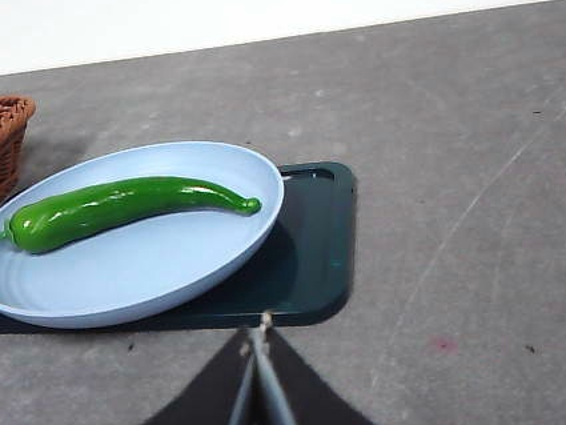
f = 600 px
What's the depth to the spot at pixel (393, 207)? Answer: The depth is 15.4 inches.
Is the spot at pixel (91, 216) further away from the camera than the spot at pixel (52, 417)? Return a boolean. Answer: True
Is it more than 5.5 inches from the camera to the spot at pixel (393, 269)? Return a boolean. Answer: True
